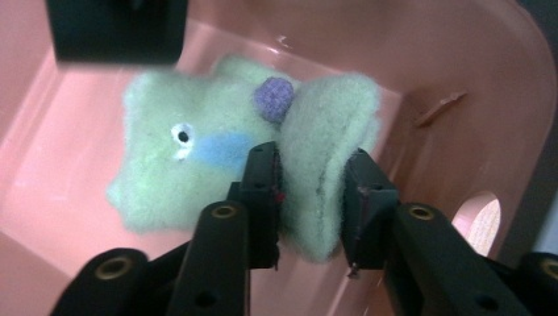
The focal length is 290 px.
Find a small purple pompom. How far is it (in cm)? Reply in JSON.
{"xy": [274, 95], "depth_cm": 9.2}
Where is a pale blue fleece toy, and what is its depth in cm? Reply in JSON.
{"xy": [198, 119], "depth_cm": 10.0}
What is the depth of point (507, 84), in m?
0.09
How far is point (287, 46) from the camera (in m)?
0.16
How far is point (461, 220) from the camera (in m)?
0.10
